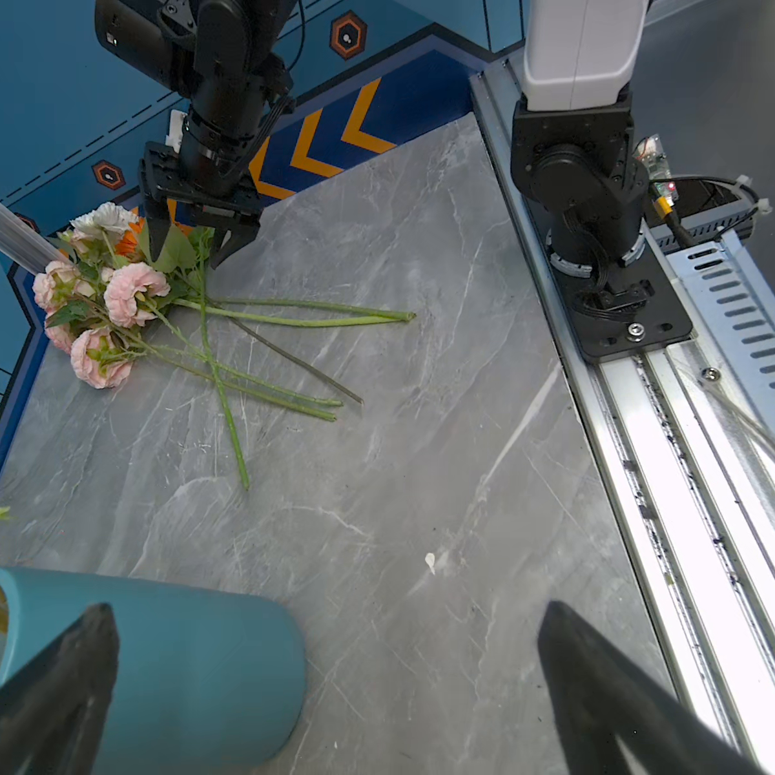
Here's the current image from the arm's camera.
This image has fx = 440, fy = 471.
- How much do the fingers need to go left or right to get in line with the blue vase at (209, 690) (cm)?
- 6.1 centimeters to the left.
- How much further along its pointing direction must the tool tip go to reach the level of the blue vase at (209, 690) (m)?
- 0.077 meters.
